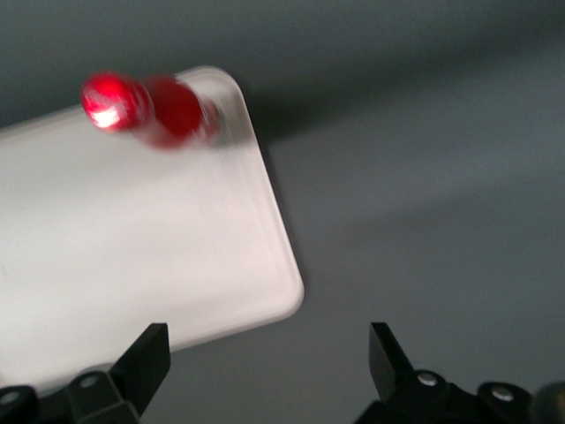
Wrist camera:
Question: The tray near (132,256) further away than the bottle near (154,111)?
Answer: yep

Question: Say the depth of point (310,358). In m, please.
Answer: 0.395 m

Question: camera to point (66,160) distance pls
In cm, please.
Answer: 34.2 cm

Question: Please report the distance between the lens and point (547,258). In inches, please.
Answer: 15.0 in

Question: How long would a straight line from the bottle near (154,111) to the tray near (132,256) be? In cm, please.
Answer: 21.9 cm

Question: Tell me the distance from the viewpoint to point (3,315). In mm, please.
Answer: 371 mm

